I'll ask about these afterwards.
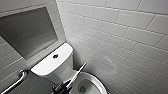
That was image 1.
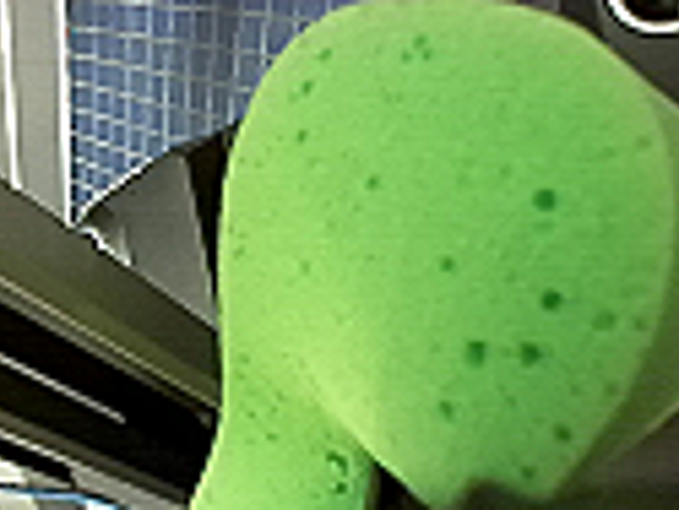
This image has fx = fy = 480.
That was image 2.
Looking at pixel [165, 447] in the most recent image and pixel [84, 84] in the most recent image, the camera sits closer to pixel [165, 447] in the most recent image.
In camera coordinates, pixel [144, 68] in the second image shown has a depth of 83.8 centimetres.
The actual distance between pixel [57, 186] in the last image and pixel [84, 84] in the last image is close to 25.6 centimetres.
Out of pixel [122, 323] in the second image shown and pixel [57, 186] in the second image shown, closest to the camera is pixel [122, 323] in the second image shown.
